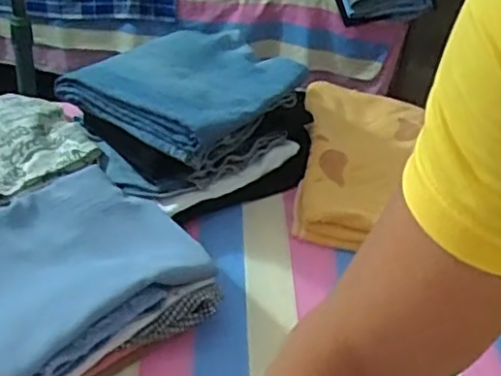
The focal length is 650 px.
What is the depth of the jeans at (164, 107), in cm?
85.8
